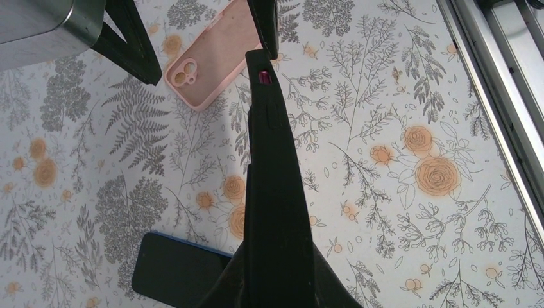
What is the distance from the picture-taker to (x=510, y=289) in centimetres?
24.4

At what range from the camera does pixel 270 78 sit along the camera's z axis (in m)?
0.123

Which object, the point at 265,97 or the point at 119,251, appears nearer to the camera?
the point at 265,97

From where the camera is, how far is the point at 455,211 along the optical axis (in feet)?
0.866

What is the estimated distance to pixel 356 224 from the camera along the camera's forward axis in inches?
11.13

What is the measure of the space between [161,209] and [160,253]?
5.1cm

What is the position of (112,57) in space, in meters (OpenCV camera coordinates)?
(-0.092, -0.055, 0.157)

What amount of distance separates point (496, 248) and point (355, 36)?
255 millimetres

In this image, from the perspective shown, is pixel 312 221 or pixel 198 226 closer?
pixel 312 221

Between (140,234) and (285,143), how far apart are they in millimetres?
313

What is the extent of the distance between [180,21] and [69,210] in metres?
0.295

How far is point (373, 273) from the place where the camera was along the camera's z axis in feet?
0.891

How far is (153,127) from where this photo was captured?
35.9 cm

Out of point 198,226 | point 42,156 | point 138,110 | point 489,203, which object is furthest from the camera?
point 42,156

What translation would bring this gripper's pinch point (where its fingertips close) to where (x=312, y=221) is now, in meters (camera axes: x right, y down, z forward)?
(0.040, 0.038, 0.198)

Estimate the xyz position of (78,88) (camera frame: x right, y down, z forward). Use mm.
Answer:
(-283, -94, 400)

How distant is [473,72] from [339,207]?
19.5cm

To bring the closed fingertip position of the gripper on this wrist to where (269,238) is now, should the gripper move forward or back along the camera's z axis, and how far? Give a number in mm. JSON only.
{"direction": "back", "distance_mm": 23}

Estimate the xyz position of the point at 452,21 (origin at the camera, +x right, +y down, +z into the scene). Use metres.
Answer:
(0.193, -0.141, 0.295)

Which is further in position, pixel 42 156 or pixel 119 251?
pixel 42 156

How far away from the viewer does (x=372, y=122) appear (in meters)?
0.296

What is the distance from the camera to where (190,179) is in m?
0.334

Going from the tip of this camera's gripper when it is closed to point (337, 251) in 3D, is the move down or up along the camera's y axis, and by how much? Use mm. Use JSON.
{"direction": "down", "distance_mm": 66}

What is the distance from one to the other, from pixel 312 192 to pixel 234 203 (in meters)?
0.090

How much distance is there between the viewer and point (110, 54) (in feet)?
0.511

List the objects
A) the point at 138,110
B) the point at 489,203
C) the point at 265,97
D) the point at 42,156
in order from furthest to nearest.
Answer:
the point at 42,156 → the point at 138,110 → the point at 489,203 → the point at 265,97

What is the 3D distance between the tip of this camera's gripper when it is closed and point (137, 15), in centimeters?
17.1
